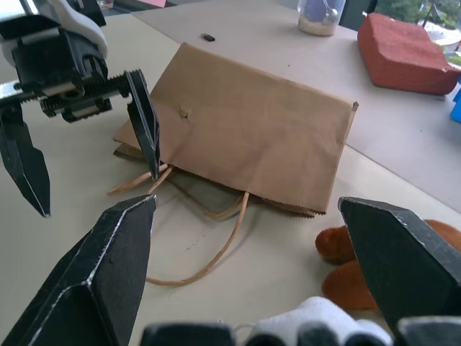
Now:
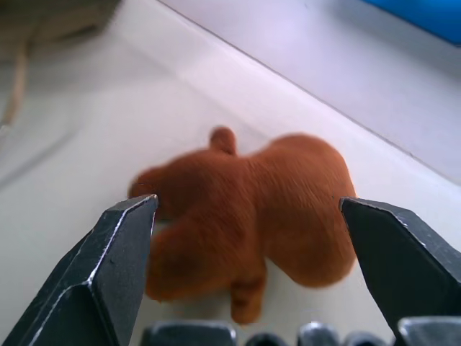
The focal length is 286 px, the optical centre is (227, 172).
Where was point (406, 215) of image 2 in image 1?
on the gripper
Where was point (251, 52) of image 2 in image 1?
[380, 158]
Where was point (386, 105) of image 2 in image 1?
out of view
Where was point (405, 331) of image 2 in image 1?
on the gripper
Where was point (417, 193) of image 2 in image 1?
out of view
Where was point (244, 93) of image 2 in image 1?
[378, 186]
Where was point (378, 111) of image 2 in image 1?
out of view
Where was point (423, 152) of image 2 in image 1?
out of view
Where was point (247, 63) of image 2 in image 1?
[378, 166]
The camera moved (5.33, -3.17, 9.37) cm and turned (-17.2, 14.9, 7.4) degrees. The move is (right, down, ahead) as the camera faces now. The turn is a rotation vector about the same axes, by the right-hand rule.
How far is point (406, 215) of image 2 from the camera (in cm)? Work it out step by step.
Match in image 1: it moves with the camera, so can't triangulate
Depth ≈ 7.5 cm
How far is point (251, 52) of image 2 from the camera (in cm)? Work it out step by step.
Match in image 1: (380, 158)
Lens distortion: small
Without the rotation = (380, 158) rotated by (17.2, -14.9, -7.4) degrees = (293, 59)
Parallax in x = 293 - 251 = 42 px
Pixels from centre = 293 - 227 = 66 px
Depth = (focal length * move right - pixels from centre * move ahead) / parallax = (286 * 5.33 - 66 * 9.37) / 42 = (1524.38 - 618.42) / 42 = 905.96 / 42 = 21.6 cm
